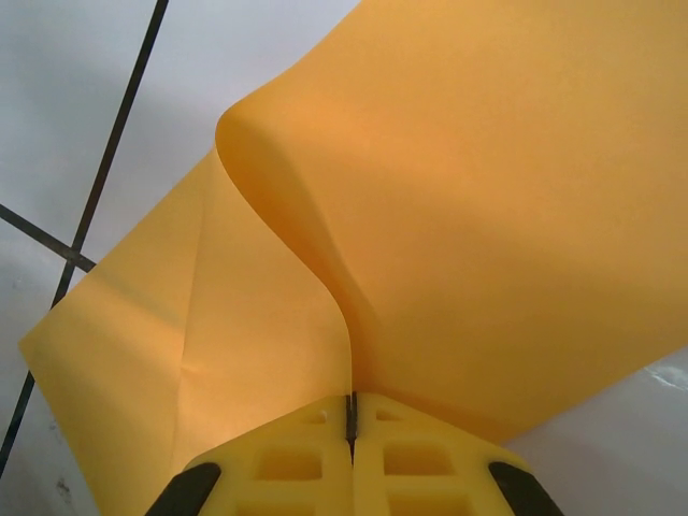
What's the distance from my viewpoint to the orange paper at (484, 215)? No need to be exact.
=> 85 mm.
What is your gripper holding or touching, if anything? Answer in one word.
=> Paper
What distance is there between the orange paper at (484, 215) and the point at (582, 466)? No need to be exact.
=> 52 mm.
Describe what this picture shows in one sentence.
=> A yellow gripper pinches a creased, curling sheet of orange paper above a white tiled surface with dark grout lines.
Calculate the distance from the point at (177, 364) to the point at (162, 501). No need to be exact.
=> 57 mm.
